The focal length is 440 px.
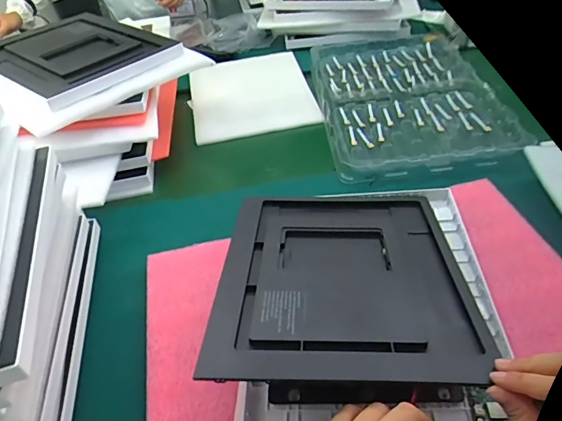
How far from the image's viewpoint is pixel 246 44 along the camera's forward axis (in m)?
1.108

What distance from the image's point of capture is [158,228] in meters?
0.659

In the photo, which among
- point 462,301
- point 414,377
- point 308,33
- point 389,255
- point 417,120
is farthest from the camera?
point 308,33

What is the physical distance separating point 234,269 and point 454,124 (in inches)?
20.07

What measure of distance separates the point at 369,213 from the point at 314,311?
203mm

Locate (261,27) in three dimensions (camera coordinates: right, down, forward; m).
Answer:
(-0.052, -0.478, 1.135)

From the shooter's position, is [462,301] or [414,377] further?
[462,301]

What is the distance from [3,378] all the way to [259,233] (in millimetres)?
285

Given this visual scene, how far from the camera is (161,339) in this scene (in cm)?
49.5

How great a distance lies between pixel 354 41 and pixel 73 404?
3.124ft

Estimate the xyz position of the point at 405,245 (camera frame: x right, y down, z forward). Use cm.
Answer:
(14.2, 4.0, 49.5)

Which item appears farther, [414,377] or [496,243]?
[496,243]

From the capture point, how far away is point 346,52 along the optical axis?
104.0cm

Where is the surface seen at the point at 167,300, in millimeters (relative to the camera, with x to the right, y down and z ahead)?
(-140, 110, 534)

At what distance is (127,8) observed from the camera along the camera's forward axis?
1.592 meters

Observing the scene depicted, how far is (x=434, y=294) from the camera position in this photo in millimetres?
423

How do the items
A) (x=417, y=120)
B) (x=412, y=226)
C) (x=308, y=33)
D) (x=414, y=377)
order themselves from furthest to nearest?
(x=308, y=33), (x=417, y=120), (x=412, y=226), (x=414, y=377)

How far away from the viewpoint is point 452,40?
3.320 feet

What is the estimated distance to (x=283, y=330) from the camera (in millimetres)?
381

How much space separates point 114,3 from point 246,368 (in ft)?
5.321

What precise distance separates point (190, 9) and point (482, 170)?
1.289 meters

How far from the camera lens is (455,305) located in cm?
40.9

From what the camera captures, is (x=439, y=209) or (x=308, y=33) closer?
(x=439, y=209)
